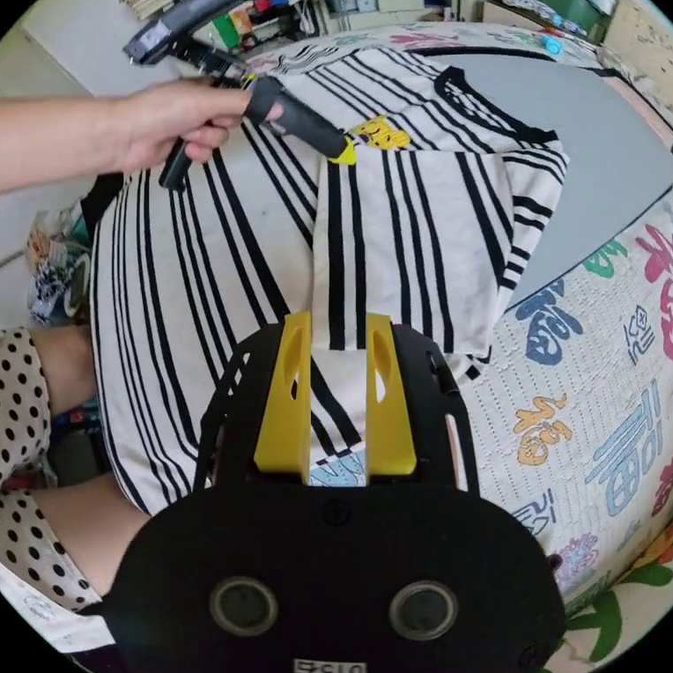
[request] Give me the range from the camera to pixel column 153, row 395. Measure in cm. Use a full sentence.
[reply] The distance between the lens and pixel column 153, row 395 is 30.3 centimetres.
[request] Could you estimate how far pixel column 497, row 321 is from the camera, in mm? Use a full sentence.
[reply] Pixel column 497, row 321 appears at a camera distance of 246 millimetres.
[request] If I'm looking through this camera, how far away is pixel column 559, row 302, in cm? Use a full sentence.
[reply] Pixel column 559, row 302 sits 22.9 centimetres from the camera.
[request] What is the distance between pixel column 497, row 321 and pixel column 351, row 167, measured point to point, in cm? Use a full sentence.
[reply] The straight-line distance between pixel column 497, row 321 and pixel column 351, row 167 is 26.4 centimetres.
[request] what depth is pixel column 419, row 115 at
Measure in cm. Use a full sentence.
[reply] The distance from the camera to pixel column 419, row 115 is 28.7 centimetres.
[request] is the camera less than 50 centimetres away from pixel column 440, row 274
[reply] yep
